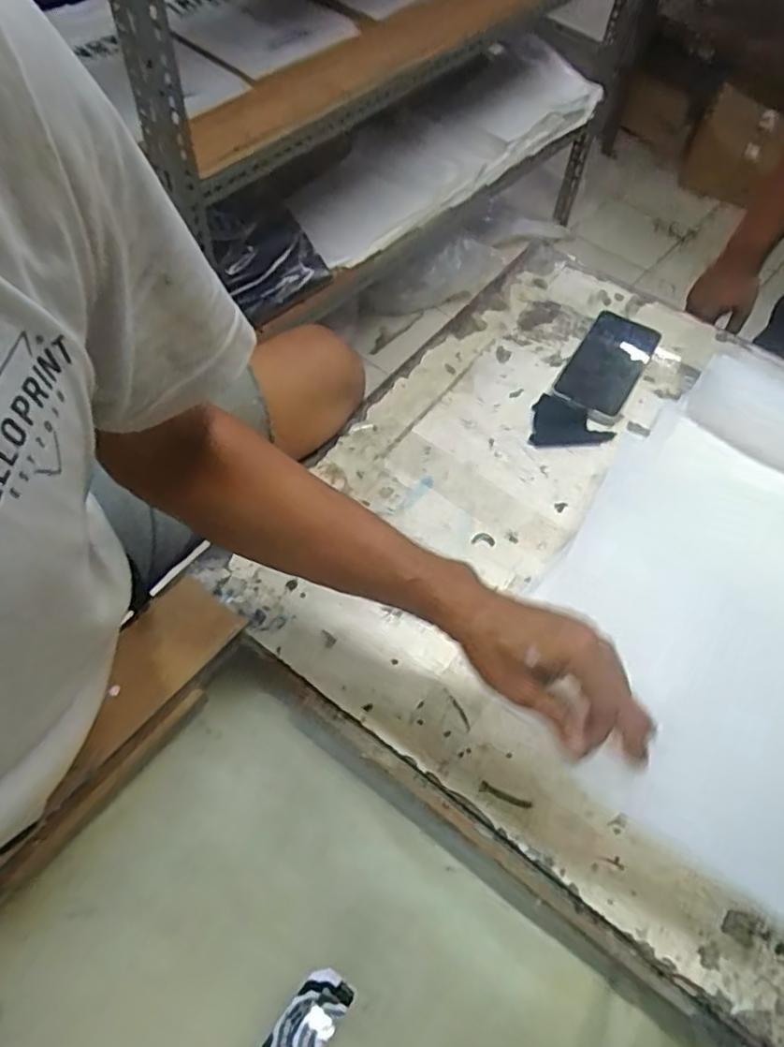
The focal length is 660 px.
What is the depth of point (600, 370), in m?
0.743
